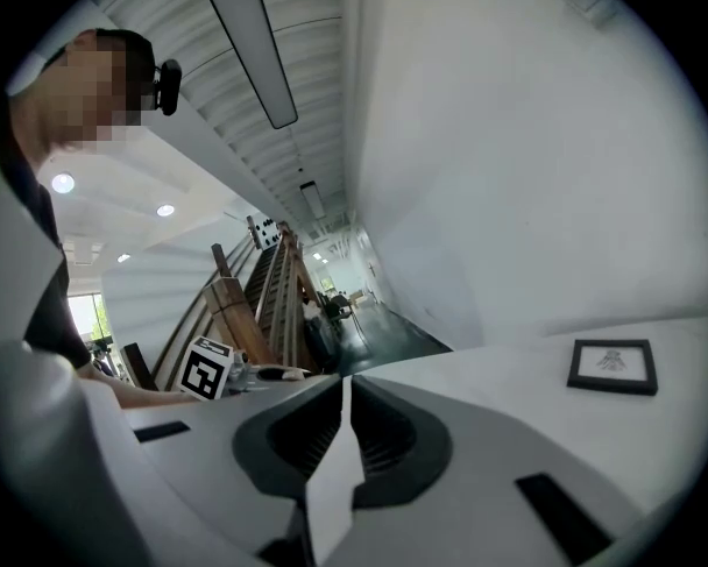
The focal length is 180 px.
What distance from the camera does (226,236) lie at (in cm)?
364.8

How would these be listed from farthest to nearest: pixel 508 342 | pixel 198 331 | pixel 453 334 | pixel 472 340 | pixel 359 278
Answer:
1. pixel 359 278
2. pixel 198 331
3. pixel 453 334
4. pixel 472 340
5. pixel 508 342

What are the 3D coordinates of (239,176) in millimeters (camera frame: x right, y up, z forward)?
(-1204, 1144, 1494)

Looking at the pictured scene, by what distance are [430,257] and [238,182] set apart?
207.4 cm

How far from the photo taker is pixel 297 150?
176.2 centimetres

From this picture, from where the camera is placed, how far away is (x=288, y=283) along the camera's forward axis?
218.4 centimetres

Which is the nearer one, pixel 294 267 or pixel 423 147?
pixel 423 147

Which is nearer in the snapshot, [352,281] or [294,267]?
[294,267]

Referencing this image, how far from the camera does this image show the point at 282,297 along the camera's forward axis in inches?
67.79

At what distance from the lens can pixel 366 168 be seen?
1.675 meters

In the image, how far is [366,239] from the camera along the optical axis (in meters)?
3.319

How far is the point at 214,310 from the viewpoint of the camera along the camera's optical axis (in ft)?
2.638

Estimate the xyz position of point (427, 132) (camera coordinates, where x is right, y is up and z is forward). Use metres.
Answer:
(0.359, 0.733, 0.663)

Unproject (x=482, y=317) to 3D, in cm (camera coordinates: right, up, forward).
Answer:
(73.7, -18.9, 86.8)

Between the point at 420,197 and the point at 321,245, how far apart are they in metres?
4.064

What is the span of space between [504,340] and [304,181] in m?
2.975

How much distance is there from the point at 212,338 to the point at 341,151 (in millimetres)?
3238

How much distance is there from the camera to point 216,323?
2.646 feet

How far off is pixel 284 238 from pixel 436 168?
8.510ft

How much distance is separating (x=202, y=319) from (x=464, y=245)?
313.3cm

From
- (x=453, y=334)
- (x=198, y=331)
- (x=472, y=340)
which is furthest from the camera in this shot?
(x=198, y=331)

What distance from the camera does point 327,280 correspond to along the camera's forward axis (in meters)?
4.912

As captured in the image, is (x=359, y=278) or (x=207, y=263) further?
(x=359, y=278)
